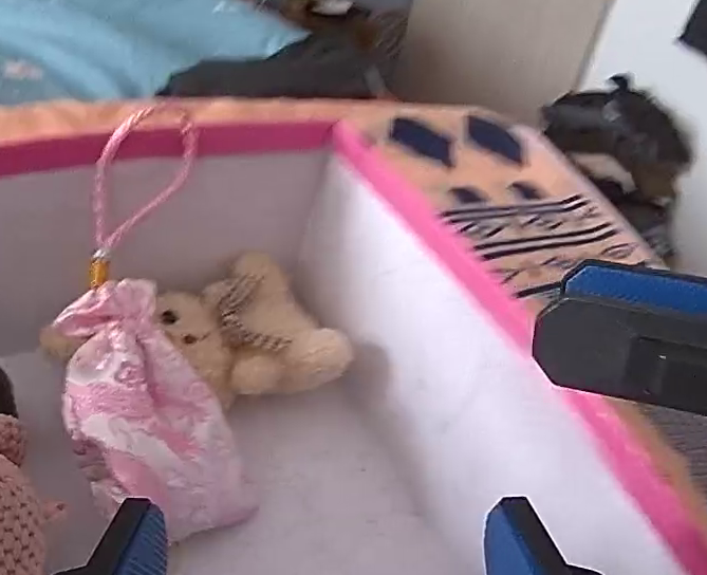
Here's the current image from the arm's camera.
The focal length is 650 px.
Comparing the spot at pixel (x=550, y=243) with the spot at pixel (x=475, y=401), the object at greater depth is the spot at pixel (x=550, y=243).
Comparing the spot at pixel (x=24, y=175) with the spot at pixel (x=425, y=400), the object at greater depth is the spot at pixel (x=425, y=400).
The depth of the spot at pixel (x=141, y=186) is 9.5 in.
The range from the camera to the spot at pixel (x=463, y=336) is 8.8 in.
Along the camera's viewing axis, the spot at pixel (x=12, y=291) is 9.2 in out.
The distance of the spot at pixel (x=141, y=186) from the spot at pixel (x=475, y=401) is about 5.8 in.
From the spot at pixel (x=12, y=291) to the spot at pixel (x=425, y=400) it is 6.6 in.
